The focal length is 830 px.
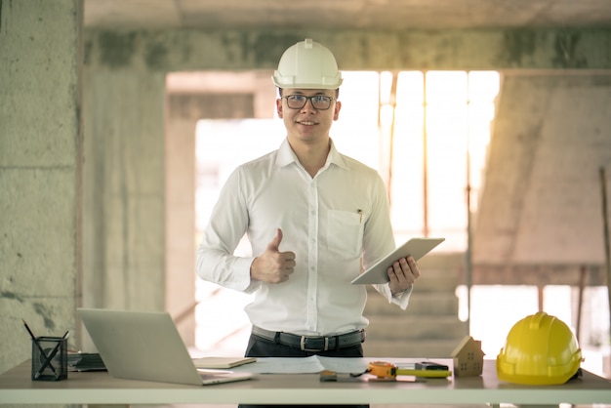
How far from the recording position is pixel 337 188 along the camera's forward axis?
3090 millimetres

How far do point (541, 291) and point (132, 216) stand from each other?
24.4ft

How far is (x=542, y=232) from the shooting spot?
11422mm

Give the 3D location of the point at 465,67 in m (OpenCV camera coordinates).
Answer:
(1.54, -1.31, 8.03)

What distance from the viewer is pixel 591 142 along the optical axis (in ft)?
33.1

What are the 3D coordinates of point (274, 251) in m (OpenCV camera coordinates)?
(-0.10, 0.15, 2.59)

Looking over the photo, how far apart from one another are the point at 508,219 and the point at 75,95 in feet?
25.3

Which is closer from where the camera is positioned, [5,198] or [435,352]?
[5,198]

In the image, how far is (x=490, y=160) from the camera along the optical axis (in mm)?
10328

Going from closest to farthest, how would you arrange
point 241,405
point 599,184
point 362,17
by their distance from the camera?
point 241,405 → point 362,17 → point 599,184

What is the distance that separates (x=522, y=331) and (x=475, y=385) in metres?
0.21

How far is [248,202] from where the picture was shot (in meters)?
3.06

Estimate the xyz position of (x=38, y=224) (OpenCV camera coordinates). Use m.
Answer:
(-1.48, 0.11, 4.63)

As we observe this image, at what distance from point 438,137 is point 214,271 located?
29.3 ft

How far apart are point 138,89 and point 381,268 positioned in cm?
604

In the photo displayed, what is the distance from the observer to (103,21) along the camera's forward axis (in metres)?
7.94

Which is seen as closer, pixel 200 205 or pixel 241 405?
pixel 241 405

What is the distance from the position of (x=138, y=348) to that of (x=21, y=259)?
262 centimetres

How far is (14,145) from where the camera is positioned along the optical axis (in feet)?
15.1

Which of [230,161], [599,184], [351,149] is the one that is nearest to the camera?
[599,184]

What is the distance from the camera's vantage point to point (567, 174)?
10.6 m

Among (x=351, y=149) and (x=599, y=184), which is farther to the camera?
(x=351, y=149)

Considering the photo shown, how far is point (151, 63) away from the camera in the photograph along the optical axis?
815 centimetres
